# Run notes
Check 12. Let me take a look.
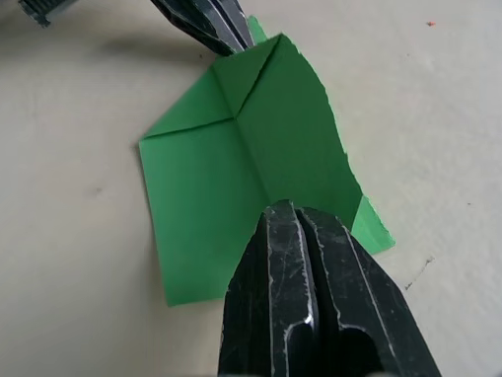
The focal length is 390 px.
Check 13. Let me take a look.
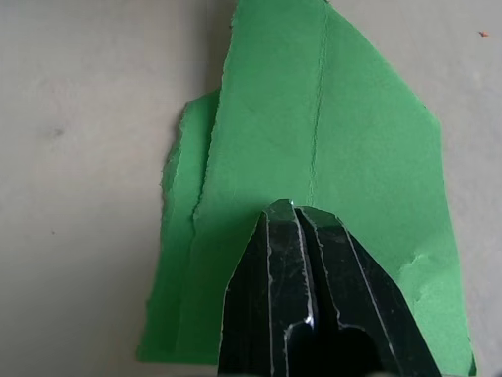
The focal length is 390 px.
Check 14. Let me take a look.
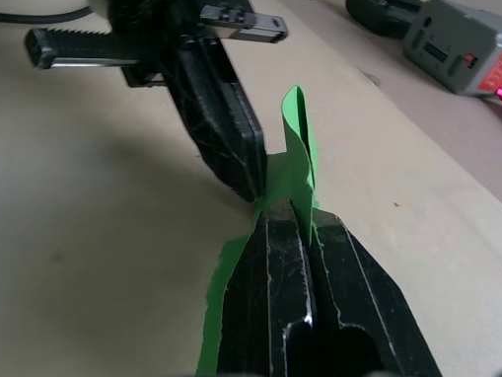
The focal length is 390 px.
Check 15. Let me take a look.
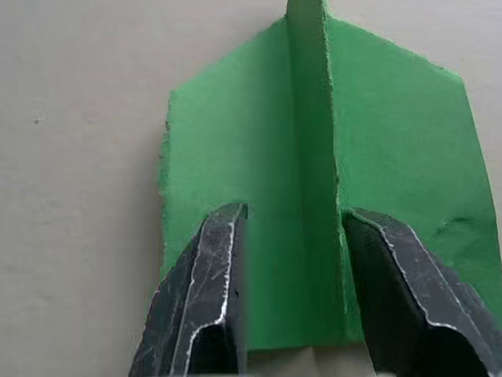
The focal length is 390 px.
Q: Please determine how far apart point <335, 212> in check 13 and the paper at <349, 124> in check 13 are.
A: Roughly 1.3 inches.
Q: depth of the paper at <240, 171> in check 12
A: Close to 5.9 inches.
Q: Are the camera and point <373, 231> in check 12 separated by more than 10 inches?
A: no
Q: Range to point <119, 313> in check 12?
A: 4.9 inches or so.
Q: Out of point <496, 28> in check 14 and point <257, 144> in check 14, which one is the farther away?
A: That would be point <496, 28> in check 14.
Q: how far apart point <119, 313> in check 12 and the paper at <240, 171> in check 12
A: Roughly 2.5 inches.
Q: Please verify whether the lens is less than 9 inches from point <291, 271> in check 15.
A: yes
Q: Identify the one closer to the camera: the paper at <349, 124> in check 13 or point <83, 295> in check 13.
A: Closer: point <83, 295> in check 13
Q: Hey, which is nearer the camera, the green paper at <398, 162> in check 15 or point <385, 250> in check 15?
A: Point <385, 250> in check 15 is in front.
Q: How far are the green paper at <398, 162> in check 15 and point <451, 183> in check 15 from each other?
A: Around 0.7 inches, point to point.
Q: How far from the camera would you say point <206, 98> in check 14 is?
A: 6.0 inches.
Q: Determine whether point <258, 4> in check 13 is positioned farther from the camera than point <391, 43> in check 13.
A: no
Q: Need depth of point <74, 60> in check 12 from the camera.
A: The camera is 8.1 inches from point <74, 60> in check 12.
